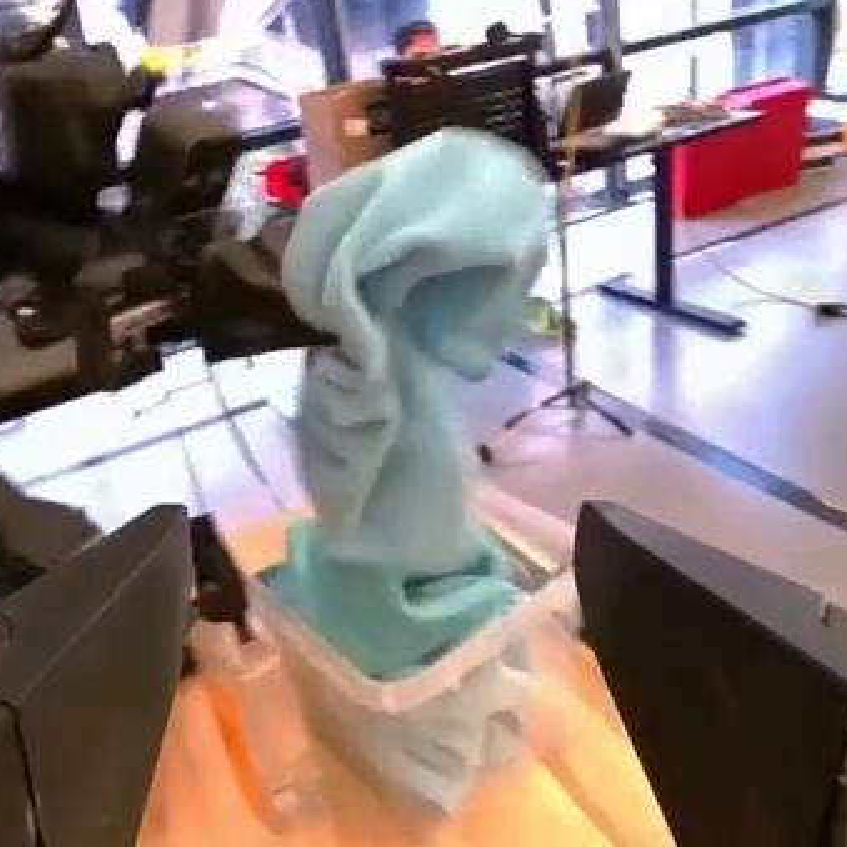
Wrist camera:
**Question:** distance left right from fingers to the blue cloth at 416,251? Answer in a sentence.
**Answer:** Relative to the jaws, the side-to-side position of the blue cloth at 416,251 is 1.2 inches right.

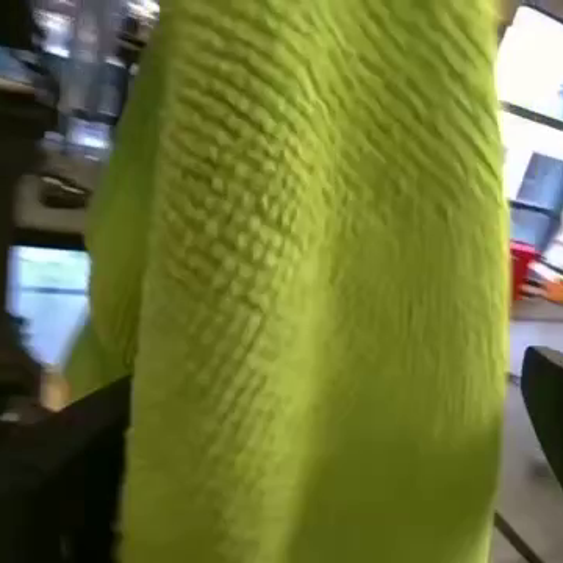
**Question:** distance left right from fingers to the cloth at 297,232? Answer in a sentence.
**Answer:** Relative to the jaws, the side-to-side position of the cloth is 0.5 inches left.

